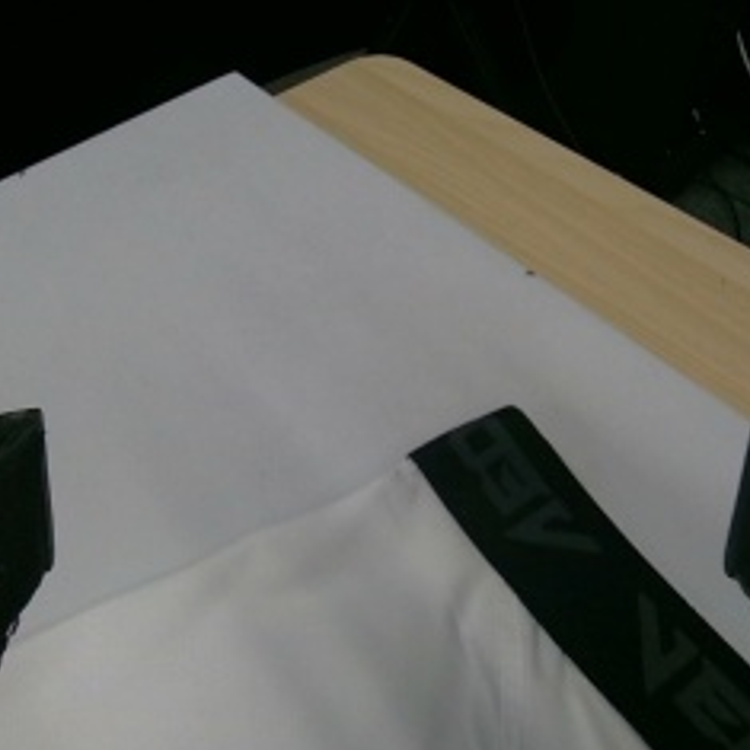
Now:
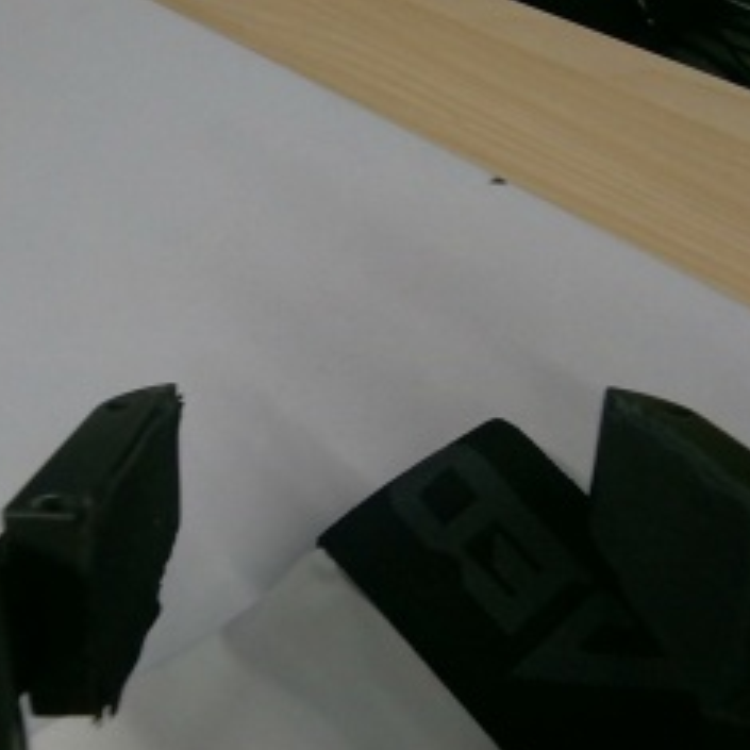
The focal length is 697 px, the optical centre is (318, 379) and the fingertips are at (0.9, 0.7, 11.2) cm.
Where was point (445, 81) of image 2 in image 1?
[503, 198]
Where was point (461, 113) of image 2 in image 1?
[511, 222]
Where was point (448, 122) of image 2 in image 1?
[502, 228]
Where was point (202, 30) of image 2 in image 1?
[341, 145]
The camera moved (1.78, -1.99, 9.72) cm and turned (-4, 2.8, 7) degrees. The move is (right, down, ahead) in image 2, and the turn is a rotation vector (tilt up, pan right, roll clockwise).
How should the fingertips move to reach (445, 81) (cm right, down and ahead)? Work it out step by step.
Match in image 1: (503, 198)
Lens distortion: small
With the camera's turn undone = (503, 198) rotated by (4, -2.8, -7) degrees = (444, 128)
Shift in y = 128 - 81 = 47 px
Pixels from centre = 128 - 379 = -251 px
Depth = (focal length × move down - pixels from centre × move ahead) / shift = (697 × (-1.99) - (-251) × 9.72) / 47 = (-1387.03 - (-2439.72)) / 47 = 1052.69 / 47 = 22.4 cm
Right of the camera = (x - centre x) × depth / focal length = (445 - 318) × 22.4 / 697 = 4.1 cm
Down from the camera = (y - centre y) × depth / focal length = (81 - 379) × 22.4 / 697 = -9.6 cm
Offset = (right, down, depth) - fingertips = (4.1, -9.6, 22.4) - (0.9, 0.7, 11.2) = (3.2, -10.3, 11.2) cm
Between the fingers? no
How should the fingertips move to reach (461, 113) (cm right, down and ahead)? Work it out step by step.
Match in image 1: (511, 222)
Lens distortion: small
With the camera's turn undone = (511, 222) rotated by (4, -2.8, -7) degrees = (455, 152)
Shift in y = 152 - 113 = 39 px
Pixels from centre = 152 - 379 = -227 px
Depth = (focal length × move down - pixels from centre × move ahead) / shift = (697 × (-1.99) - (-227) × 9.72) / 39 = (-1387.03 - (-2206.44)) / 39 = 819.41 / 39 = 21.0 cm
Right of the camera = (x - centre x) × depth / focal length = (461 - 318) × 21.0 / 697 = 4.3 cm
Down from the camera = (y - centre y) × depth / focal length = (113 - 379) × 21.0 / 697 = -8.0 cm
Offset = (right, down, depth) - fingertips = (4.3, -8.0, 21.0) - (0.9, 0.7, 11.2) = (3.4, -8.7, 9.8) cm
Between the fingers? no
